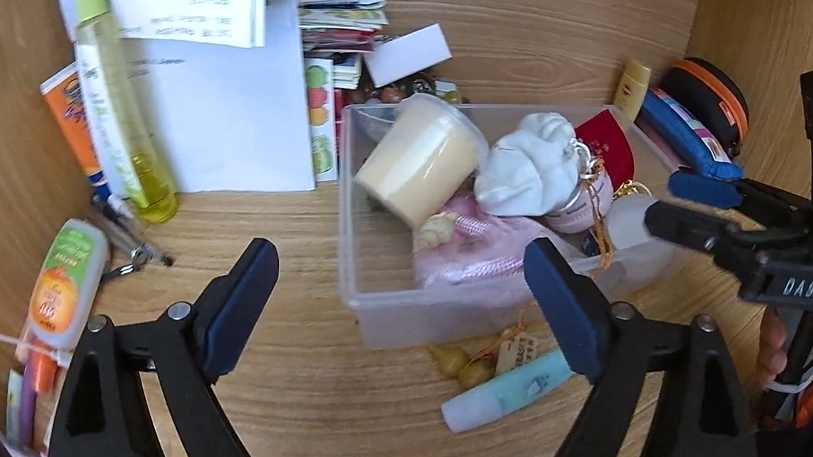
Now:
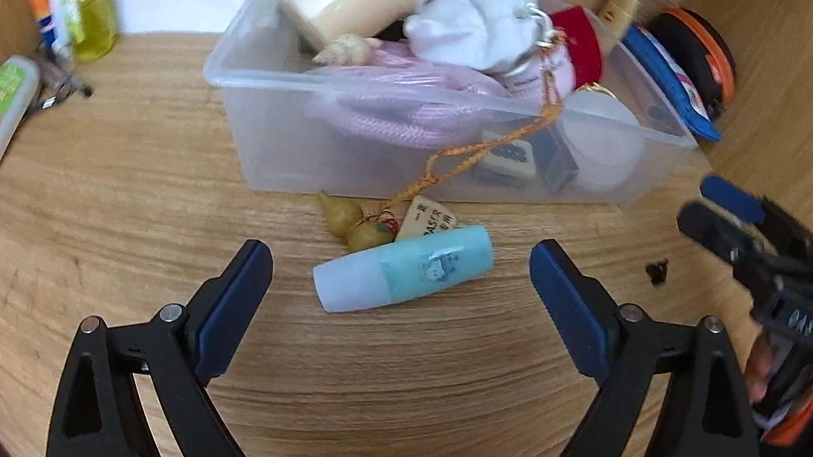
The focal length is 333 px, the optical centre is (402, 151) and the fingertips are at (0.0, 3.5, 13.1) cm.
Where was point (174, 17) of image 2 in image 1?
[237, 177]
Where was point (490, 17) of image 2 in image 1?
[543, 167]
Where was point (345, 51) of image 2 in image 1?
[437, 236]
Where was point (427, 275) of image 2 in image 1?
[527, 393]
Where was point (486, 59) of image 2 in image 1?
[543, 204]
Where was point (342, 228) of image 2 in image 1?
[454, 371]
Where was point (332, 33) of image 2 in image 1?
[419, 216]
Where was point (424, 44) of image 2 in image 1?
[493, 205]
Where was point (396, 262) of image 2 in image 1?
[505, 390]
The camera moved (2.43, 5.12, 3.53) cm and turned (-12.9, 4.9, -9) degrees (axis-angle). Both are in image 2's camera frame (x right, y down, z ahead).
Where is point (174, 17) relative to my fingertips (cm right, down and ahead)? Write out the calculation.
In image 1: (237, 177)
Lens distortion: too large to triangulate
Depth ≈ 20.8 cm
Right of the camera ≈ -18.5 cm
Down from the camera ≈ -10.9 cm
Offset = (right, down, depth) − fingertips = (-18.5, -10.9, 20.8) − (0.0, 3.5, 13.1) = (-18.5, -14.4, 7.7) cm
Would closing now pinch that exact spot? no
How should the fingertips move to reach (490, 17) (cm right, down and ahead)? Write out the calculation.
In image 1: (543, 167)
Lens distortion: too large to triangulate
Depth ≈ 16.8 cm
Right of the camera ≈ 4.9 cm
Down from the camera ≈ -7.4 cm
Offset = (right, down, depth) − fingertips = (4.9, -7.4, 16.8) − (0.0, 3.5, 13.1) = (4.9, -10.9, 3.7) cm
Would closing now pinch that exact spot? no
